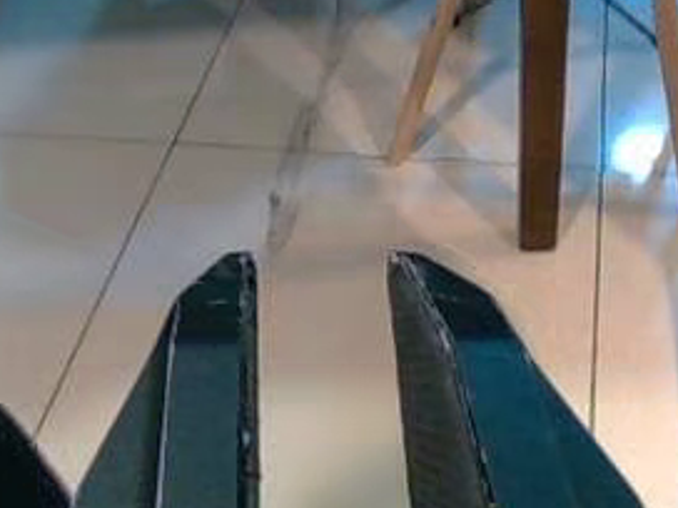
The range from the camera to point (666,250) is 114 centimetres.
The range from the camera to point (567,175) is 124 centimetres.
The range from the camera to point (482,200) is 122 centimetres.
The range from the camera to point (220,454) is 8 centimetres.
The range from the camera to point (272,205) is 126 centimetres.
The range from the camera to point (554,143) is 103 centimetres.
